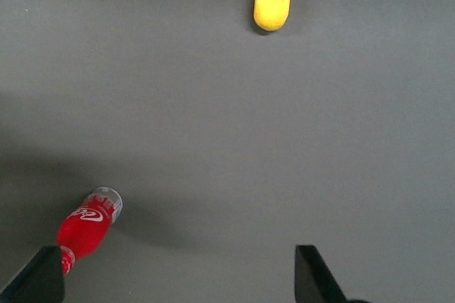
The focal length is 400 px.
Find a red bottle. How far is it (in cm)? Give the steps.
Position in the image: (84, 229)
Endpoints: (70, 214), (101, 243)
Size in pixels = √((101 - 70)² + (243 - 214)²) = 42 px
Actual size ≈ 5.2 cm
Depth = focal length · actual size / size in pixels = 400 · 5.2 / 42 = 49.5 cm
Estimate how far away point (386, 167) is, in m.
0.577
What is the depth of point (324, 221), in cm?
59.1
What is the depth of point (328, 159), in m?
0.577
